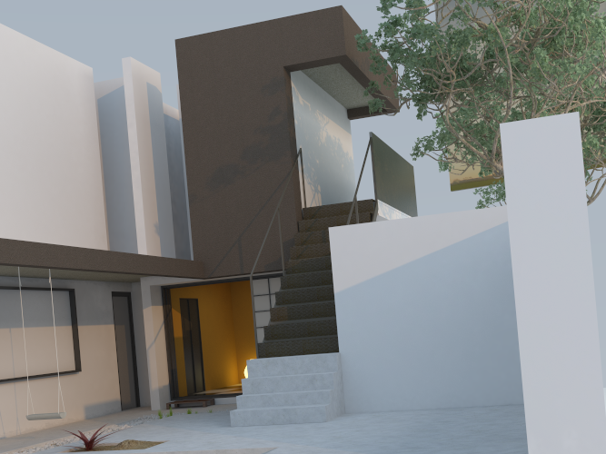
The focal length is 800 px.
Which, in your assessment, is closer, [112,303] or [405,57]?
[405,57]

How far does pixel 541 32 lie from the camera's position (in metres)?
10.7

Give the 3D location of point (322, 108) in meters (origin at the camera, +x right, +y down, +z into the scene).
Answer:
(0.34, -2.02, 14.13)

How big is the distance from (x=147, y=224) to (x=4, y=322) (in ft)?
10.3

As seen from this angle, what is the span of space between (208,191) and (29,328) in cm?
334

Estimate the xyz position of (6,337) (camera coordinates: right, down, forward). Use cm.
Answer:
(-403, 151, 1102)

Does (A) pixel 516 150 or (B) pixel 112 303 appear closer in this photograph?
(A) pixel 516 150

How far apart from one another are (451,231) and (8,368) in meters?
6.25

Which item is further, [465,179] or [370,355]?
[465,179]

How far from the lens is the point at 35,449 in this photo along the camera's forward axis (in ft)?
30.3

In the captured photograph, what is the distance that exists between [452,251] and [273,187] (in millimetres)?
3897

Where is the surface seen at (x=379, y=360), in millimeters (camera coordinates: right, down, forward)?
(902, 1579, 9348)

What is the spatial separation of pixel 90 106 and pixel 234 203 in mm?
3273

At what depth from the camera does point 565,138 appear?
5009 mm

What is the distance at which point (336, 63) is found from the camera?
12.5 metres

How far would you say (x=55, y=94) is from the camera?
1299cm

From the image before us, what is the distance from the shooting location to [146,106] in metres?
14.0

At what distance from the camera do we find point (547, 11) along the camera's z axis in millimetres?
9863

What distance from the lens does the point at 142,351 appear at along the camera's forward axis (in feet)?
46.2

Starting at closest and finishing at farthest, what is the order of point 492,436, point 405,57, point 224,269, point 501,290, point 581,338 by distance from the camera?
point 581,338
point 492,436
point 501,290
point 405,57
point 224,269

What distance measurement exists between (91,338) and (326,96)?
5.79 m

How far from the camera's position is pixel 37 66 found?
12660 millimetres

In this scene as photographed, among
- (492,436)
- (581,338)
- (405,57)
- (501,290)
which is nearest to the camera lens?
(581,338)
